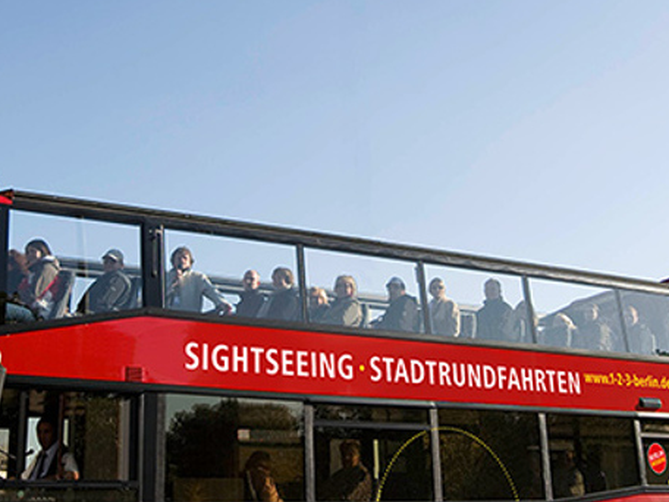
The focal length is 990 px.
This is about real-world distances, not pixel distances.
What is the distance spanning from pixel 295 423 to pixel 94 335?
2.20 metres

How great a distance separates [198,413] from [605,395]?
5.46 meters

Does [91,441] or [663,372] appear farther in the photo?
[663,372]

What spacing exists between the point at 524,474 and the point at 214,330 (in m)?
4.07

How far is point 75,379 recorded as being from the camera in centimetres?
840

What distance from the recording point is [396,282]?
36.0ft

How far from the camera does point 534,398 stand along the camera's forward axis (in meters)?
11.5

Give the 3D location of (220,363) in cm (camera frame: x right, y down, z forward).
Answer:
(-108, 107, 933)

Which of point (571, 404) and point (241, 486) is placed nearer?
point (241, 486)

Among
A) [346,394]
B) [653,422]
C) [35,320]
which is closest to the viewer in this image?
[35,320]

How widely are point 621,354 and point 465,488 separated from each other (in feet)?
10.3

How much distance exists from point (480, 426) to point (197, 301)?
3.55 metres

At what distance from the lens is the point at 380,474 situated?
9.98 meters

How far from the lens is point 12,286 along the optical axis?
8382mm

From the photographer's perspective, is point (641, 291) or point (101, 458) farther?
point (641, 291)

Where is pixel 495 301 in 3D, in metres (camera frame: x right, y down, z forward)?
(1.89, 0.60, 11.69)

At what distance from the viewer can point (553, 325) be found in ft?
39.7

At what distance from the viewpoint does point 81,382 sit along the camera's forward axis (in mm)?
8441

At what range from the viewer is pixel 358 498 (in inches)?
386

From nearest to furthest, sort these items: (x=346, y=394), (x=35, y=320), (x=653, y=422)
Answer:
1. (x=35, y=320)
2. (x=346, y=394)
3. (x=653, y=422)

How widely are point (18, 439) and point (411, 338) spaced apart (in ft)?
14.5

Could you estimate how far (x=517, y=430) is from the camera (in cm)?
1118

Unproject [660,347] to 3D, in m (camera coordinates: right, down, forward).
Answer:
(4.24, 1.25, 12.99)
